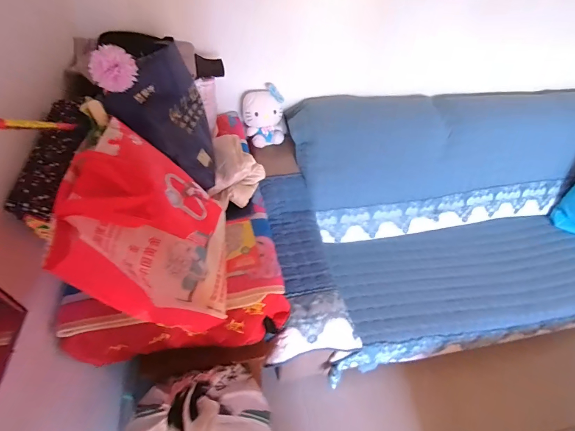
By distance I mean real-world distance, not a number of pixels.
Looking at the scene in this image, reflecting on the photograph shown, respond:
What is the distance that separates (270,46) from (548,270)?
140.6 cm

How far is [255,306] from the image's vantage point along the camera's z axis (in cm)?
73.9

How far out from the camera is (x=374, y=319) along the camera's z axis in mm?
1045

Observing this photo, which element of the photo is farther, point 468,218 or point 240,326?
point 468,218

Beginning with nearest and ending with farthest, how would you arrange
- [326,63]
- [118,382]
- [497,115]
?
[118,382]
[497,115]
[326,63]

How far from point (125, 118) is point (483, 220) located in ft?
4.520

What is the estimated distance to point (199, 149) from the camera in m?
0.783

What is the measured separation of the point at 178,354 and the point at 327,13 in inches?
57.39

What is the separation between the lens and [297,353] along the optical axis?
0.871 metres

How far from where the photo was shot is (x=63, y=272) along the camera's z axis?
419 millimetres

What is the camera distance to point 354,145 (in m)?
1.167

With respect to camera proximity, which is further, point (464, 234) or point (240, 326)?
point (464, 234)

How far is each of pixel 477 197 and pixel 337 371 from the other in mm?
892

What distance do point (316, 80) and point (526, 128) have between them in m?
0.898

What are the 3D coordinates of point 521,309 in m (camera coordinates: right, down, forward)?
(0.812, 0.325, 1.073)

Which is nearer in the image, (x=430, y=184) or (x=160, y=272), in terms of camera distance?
(x=160, y=272)

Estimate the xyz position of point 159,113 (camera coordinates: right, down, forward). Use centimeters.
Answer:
(-29.8, -23.7, 71.6)

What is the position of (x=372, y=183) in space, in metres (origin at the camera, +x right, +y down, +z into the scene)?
(0.333, -0.126, 1.209)

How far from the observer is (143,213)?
0.599m

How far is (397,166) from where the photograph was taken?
119.4 cm

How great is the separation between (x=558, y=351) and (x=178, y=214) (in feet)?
5.663

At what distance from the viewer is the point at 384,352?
1.021 m

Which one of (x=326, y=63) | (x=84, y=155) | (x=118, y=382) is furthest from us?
(x=326, y=63)
